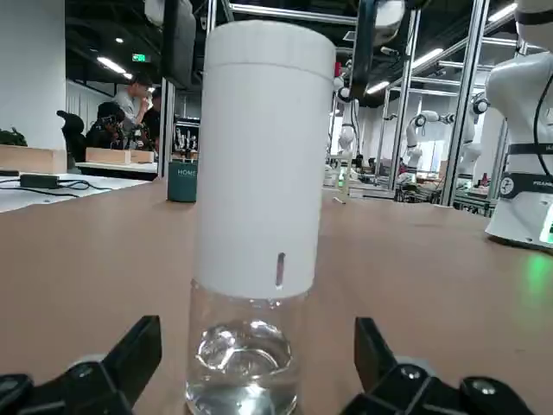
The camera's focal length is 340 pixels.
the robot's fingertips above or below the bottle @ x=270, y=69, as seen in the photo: Below.
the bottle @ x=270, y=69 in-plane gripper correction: 0.2 inches right, 4.2 inches up.
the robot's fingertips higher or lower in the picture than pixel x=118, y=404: Higher.
